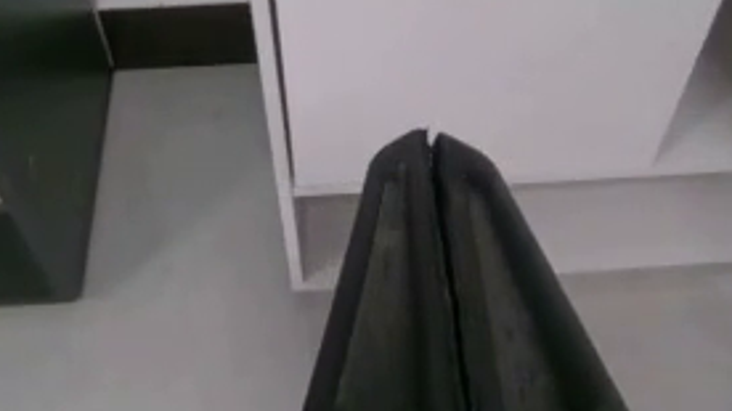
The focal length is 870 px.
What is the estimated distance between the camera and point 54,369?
20.26 inches

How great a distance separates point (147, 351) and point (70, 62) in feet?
0.617

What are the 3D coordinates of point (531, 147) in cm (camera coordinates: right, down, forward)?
(8.4, -3.0, 44.3)

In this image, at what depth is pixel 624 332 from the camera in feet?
1.747

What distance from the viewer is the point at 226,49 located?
650mm

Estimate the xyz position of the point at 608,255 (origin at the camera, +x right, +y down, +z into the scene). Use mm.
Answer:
(151, 32, 544)

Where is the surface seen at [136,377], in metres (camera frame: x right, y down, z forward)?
(-0.135, 0.102, 0.512)

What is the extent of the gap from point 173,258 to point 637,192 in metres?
0.302

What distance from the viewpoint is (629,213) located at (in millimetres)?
554

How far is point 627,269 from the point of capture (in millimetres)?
556

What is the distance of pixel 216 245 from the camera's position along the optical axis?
0.565 meters

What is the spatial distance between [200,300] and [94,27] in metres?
0.214

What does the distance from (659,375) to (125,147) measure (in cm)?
38.4

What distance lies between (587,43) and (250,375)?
27.2 cm

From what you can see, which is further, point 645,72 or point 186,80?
point 186,80

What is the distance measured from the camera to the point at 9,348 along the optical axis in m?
0.521

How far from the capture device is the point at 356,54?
377 mm

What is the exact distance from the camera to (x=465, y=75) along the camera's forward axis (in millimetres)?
394

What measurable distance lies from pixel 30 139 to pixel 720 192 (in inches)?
16.55
